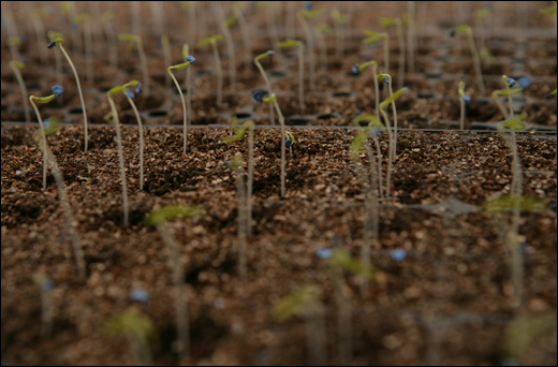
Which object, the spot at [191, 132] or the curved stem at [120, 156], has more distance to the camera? I think the spot at [191, 132].
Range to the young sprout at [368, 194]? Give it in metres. It's 0.231 metres away.
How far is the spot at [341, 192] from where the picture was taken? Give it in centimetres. It's roughly 23.3 centimetres from the lens.
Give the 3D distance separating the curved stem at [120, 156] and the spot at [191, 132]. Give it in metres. My estimate is 0.055 metres.
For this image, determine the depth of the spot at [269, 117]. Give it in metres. Maybe 0.304 metres.
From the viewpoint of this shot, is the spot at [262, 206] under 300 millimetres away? yes
